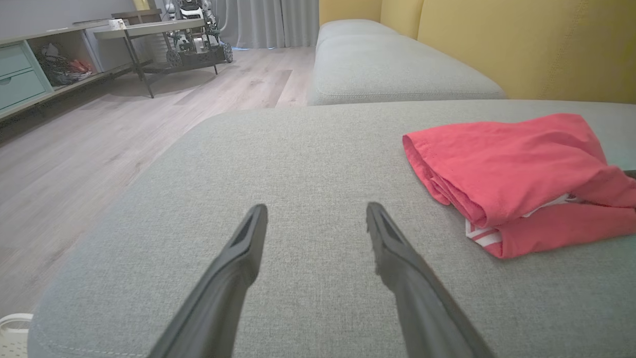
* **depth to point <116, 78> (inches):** 94
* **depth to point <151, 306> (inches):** 8
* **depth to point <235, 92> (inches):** 73
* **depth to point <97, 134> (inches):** 54
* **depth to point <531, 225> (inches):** 9
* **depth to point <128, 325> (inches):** 8
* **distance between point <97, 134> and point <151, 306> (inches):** 65
